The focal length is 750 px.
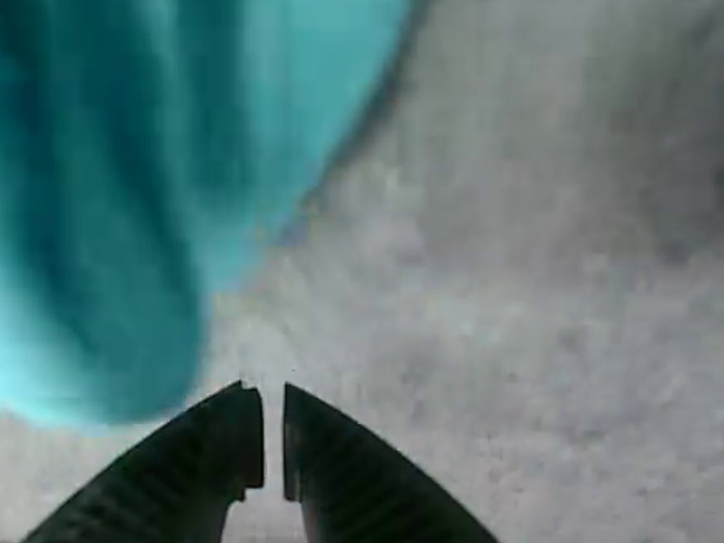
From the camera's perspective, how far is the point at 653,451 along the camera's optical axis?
0.544 feet

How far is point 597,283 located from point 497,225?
22mm

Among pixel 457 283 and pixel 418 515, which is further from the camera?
pixel 457 283

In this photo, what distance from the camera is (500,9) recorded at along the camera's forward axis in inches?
4.15

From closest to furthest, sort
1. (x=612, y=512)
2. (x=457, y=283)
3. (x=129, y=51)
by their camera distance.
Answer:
(x=129, y=51) < (x=457, y=283) < (x=612, y=512)

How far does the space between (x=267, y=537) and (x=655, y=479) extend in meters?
0.106

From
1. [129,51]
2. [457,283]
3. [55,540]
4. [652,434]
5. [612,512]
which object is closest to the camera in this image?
[55,540]

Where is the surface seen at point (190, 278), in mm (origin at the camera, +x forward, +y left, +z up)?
(137, 32, -1)

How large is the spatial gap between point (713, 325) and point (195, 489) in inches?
3.78

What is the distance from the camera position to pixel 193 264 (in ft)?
0.448

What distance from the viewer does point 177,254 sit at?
0.435 ft

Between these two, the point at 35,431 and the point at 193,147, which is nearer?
the point at 193,147

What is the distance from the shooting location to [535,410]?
161 millimetres

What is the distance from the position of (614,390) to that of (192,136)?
0.317 feet

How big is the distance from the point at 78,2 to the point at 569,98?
71mm

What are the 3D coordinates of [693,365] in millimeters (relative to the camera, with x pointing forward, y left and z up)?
(147, -63, -18)

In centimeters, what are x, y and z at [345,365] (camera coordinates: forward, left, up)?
(15.9, 0.3, -2.0)

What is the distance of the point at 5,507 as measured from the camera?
22.1cm

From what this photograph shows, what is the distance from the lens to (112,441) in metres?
0.190

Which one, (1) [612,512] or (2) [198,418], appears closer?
(2) [198,418]

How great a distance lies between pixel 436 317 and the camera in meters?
0.146

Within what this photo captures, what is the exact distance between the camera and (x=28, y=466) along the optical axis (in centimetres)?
20.4

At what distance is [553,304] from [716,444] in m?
0.054
